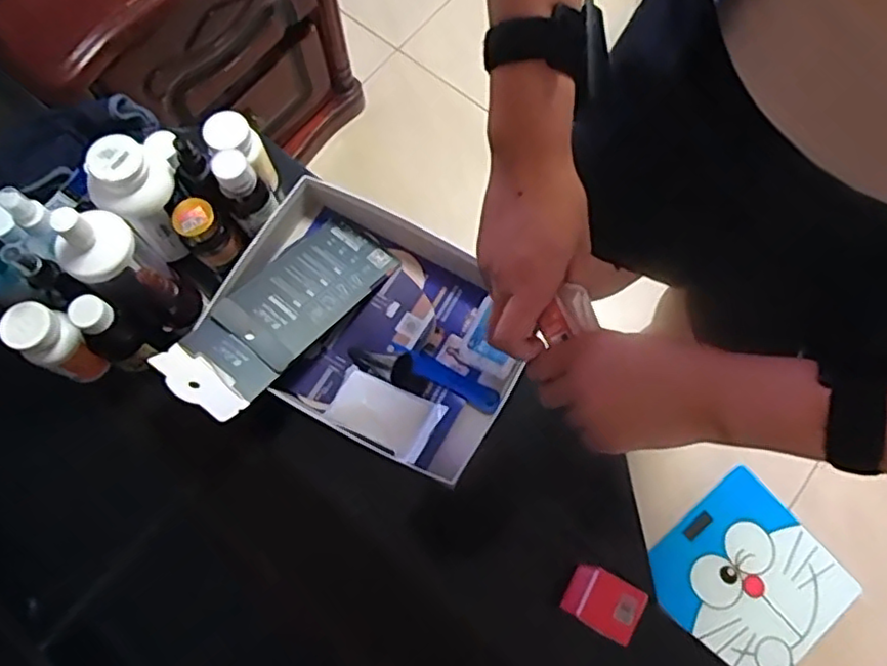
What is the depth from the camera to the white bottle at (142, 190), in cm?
63.5
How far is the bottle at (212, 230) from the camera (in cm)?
64.1
